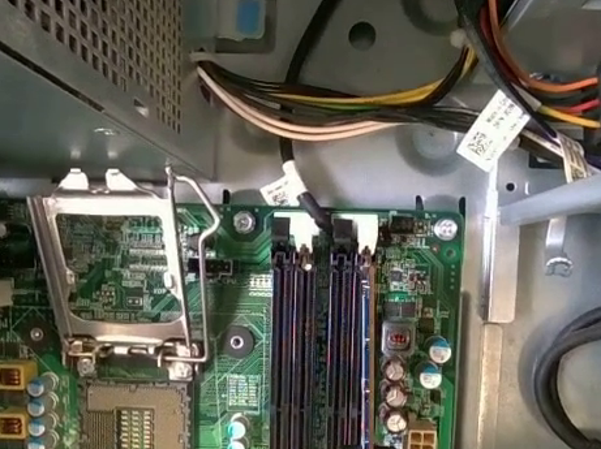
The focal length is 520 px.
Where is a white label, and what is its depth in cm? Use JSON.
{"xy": [503, 120], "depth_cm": 15.3}
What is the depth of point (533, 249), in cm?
19.6
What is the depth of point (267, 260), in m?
0.185
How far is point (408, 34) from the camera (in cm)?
18.8
